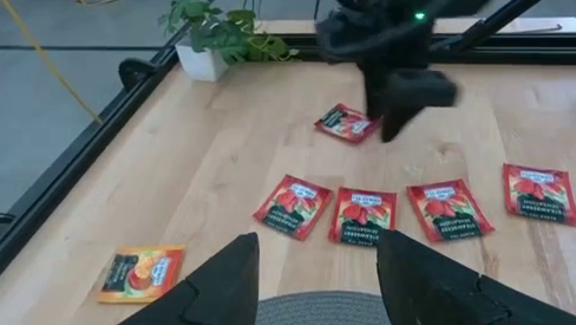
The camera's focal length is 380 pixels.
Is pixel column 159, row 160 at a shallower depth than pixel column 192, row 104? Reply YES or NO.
YES
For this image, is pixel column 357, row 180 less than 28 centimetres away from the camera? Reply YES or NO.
NO
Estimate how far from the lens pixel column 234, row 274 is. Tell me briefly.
Estimated at 7.6 centimetres.
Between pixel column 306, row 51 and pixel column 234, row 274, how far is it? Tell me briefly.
Just about 64.7 centimetres.
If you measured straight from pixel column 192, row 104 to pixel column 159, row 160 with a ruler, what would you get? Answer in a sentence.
My estimate is 13.3 centimetres.
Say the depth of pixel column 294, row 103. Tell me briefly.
Somewhere near 59.2 centimetres.
